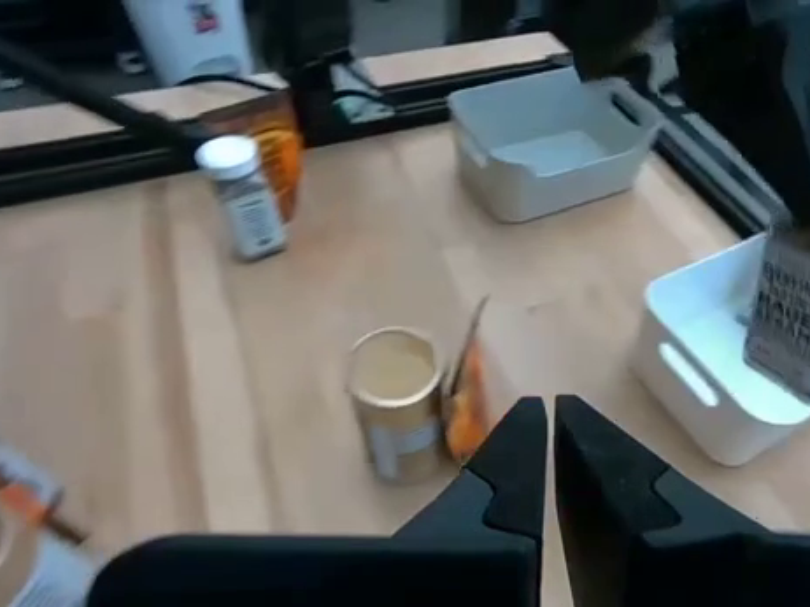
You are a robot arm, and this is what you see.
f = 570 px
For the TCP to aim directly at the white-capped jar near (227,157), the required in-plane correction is 9.0 in left and 0.7 in up.
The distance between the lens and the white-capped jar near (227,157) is 18.1 in.
